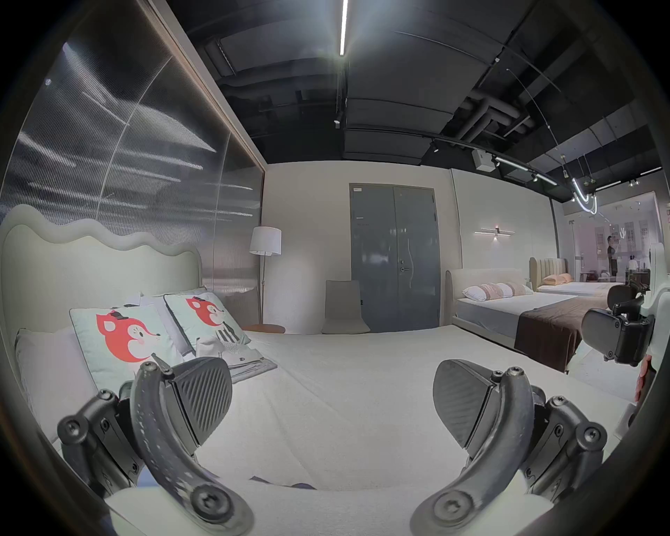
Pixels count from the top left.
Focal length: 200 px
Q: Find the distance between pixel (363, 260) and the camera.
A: Around 290.5 cm.
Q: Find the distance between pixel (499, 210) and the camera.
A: Around 290.4 cm.
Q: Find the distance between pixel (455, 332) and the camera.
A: Around 114.5 cm.
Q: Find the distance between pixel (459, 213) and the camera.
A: Around 290.6 cm.
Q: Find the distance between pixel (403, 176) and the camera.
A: Around 294.3 cm.
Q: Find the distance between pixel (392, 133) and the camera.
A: Around 221.7 cm.
